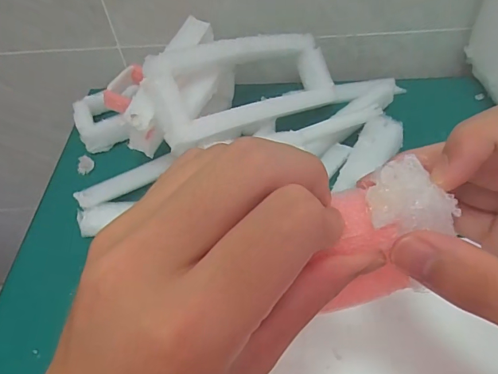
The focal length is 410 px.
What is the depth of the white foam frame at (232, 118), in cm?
47.5
